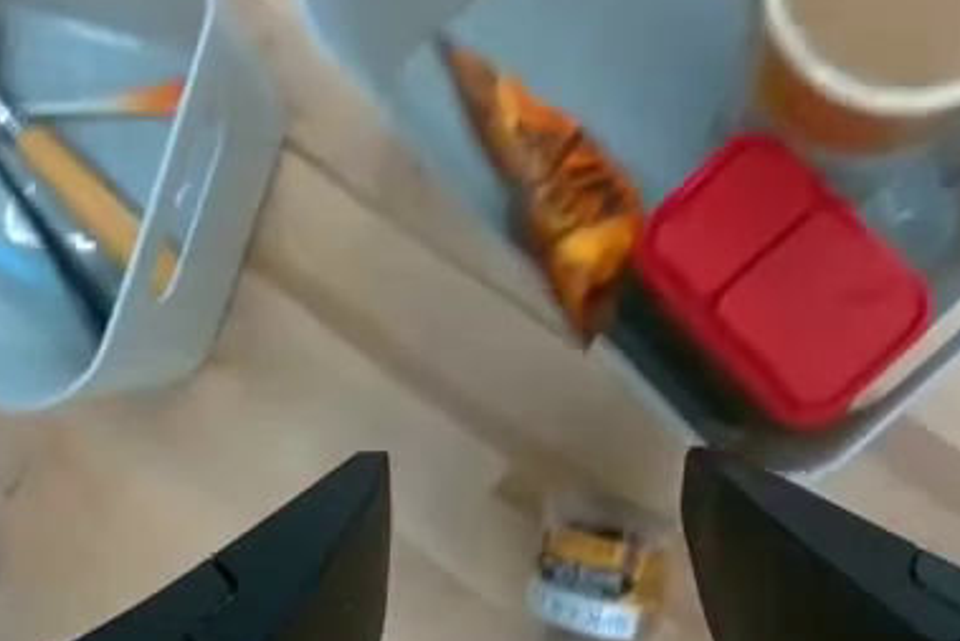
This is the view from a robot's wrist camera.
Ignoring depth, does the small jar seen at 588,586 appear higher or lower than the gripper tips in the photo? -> lower
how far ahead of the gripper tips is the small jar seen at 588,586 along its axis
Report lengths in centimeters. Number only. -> 10.4
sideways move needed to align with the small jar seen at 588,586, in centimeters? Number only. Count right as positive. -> 2.2
